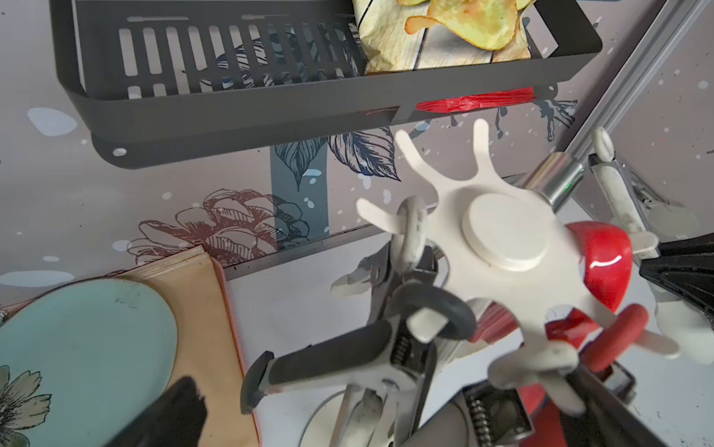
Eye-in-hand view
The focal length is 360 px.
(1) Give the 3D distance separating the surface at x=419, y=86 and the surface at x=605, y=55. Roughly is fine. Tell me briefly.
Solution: Looks like 61 cm.
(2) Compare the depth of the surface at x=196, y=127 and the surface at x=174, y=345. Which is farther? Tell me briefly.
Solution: That would be the surface at x=174, y=345.
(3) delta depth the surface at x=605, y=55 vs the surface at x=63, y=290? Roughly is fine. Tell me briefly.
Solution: It's 17 cm deeper.
